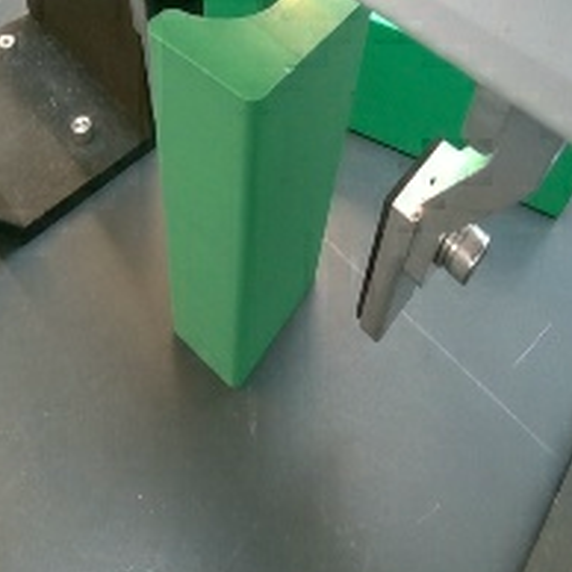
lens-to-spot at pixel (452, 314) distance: 21 cm
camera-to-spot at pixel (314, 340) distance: 19 cm
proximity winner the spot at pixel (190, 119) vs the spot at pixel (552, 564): The spot at pixel (190, 119)
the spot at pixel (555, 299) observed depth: 22 cm
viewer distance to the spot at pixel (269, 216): 13 cm
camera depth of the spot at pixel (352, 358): 19 cm
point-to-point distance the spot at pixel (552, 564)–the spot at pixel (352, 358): 8 cm
